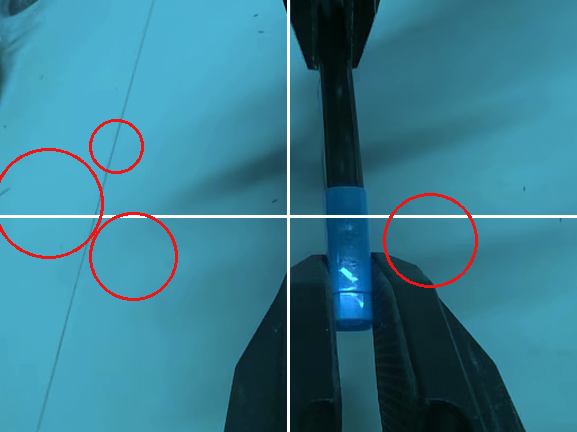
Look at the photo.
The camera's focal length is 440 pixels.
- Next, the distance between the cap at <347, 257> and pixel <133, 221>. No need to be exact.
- 18 centimeters.
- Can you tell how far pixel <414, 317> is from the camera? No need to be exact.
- 7 centimeters.
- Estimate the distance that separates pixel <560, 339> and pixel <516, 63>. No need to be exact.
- 11 centimeters.
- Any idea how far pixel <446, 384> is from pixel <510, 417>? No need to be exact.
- 1 centimeter.
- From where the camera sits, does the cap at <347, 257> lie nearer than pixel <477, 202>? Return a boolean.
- True
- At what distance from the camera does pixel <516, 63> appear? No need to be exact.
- 17 centimeters.
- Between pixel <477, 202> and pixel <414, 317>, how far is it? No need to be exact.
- 10 centimeters.
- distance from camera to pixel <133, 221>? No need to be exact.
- 25 centimeters.
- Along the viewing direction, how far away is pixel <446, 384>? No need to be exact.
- 6 centimeters.
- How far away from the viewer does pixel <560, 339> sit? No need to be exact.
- 12 centimeters.
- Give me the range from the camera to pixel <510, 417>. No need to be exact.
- 6 centimeters.
